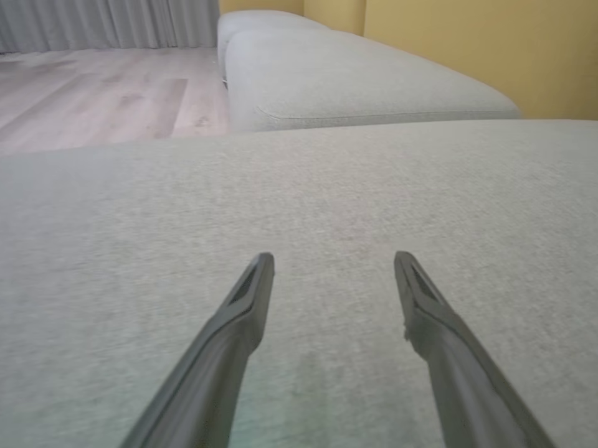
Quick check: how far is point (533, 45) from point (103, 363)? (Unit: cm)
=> 84
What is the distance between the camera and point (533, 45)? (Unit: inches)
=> 23
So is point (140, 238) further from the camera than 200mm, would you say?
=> No.
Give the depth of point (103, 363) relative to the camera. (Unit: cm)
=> 11
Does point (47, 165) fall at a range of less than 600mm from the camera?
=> Yes.
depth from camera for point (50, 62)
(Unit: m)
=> 2.50
